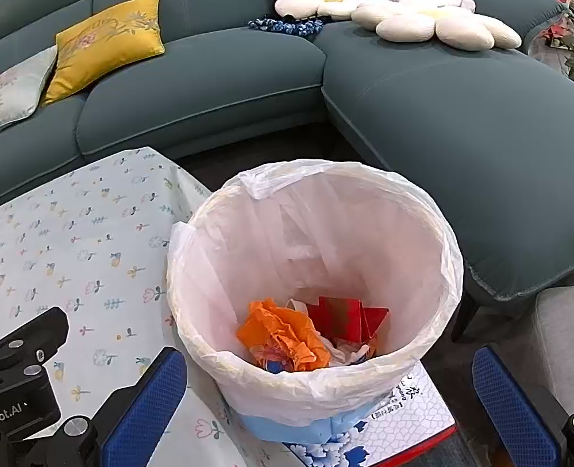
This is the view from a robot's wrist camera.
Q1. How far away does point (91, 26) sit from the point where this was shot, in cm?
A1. 93.4 centimetres

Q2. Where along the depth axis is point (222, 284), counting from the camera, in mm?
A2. 385 millimetres

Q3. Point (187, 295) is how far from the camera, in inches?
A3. 11.3 inches

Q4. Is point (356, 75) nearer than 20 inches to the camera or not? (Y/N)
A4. N

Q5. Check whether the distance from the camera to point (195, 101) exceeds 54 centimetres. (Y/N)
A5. Y

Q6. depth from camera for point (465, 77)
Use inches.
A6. 25.5 inches

